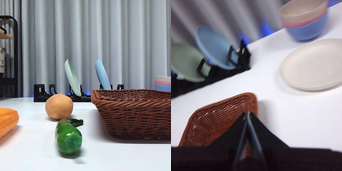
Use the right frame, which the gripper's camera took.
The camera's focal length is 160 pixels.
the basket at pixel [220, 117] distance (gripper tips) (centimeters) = 32.5
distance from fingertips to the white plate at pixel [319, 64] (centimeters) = 38.4
